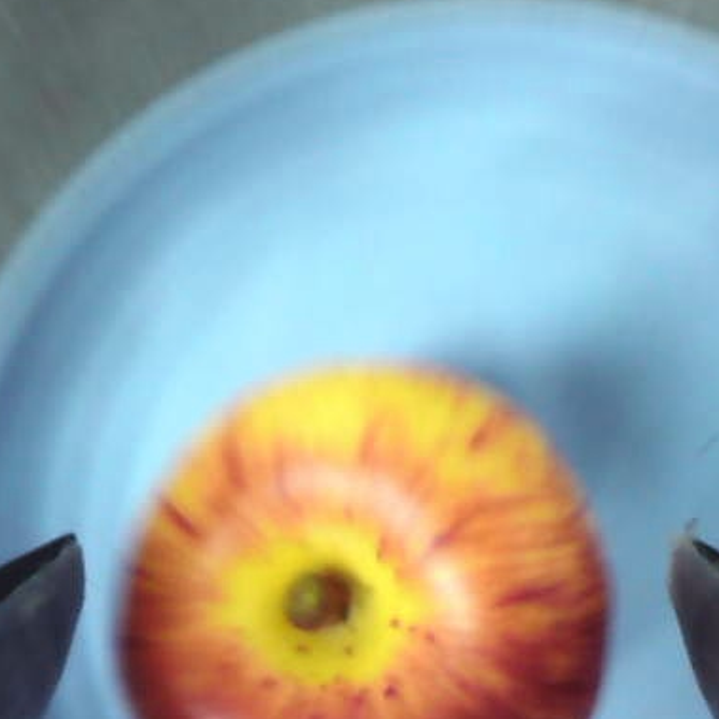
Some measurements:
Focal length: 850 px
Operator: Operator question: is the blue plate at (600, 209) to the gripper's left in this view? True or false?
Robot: false
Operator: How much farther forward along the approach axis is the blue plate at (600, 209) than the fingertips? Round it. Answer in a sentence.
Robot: To be level with the blue plate at (600, 209), the gripper must still advance 0.07 m.
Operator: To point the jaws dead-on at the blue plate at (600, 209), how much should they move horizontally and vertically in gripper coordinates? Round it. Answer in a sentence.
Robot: The alignment correction needed for the blue plate at (600, 209) in the gripper frame is 0.04 m to the right and 0.04 m up.
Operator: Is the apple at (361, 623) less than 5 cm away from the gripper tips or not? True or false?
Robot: true
